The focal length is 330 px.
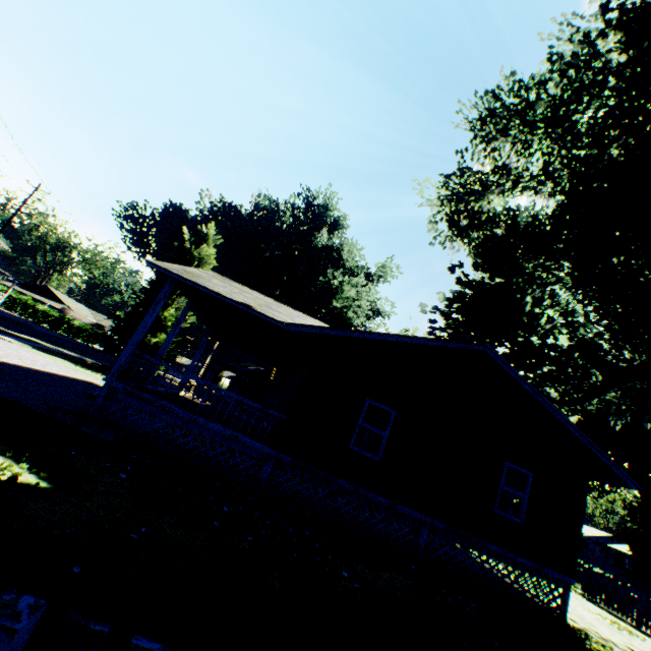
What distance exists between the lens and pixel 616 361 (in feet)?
46.4

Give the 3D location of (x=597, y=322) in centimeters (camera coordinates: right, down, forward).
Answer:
(907, -8, 1085)

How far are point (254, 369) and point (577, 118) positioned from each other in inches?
1131

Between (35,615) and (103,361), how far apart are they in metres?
34.5

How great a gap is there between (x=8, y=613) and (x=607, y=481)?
15.7 metres

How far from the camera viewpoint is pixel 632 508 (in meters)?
32.2

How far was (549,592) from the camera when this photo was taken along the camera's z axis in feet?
32.5

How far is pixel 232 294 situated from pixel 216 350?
23.2m

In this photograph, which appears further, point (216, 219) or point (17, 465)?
point (216, 219)

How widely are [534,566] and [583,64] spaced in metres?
20.2

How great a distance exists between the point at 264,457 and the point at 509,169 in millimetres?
17120

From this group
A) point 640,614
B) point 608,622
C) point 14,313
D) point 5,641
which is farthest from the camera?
point 14,313

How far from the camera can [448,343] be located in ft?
34.8

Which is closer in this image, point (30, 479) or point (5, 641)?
point (5, 641)

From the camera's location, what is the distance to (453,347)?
1067 centimetres

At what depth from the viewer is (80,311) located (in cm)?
6781

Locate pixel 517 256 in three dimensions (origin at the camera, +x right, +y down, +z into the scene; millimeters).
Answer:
(9867, -3533, 16750)

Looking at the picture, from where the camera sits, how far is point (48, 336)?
3266 centimetres

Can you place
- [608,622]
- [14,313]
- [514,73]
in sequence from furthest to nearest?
[14,313], [514,73], [608,622]

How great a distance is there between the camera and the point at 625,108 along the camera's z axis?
40.1ft

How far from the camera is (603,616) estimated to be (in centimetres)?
1266

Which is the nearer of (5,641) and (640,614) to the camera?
(5,641)

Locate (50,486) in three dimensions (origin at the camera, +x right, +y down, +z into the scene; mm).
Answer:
(-3721, 2181, 4402)
